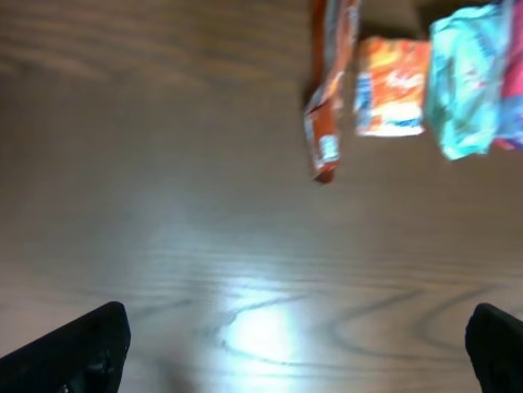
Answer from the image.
the orange packet at (394, 59) breadth = 5.1 centimetres
the green wipes pack at (472, 33) to the orange packet at (394, 59) straight line = 5.9 centimetres
max dimension of the orange packet at (394, 59) = 7.2 centimetres
camera depth of the green wipes pack = 26.1 centimetres
